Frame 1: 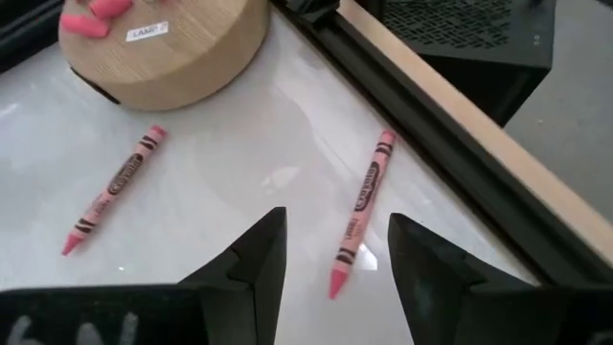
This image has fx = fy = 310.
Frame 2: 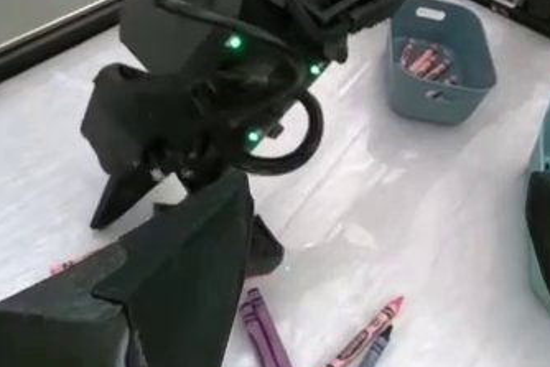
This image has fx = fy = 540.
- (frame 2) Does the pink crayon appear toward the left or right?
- right
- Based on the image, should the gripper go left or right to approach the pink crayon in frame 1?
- left
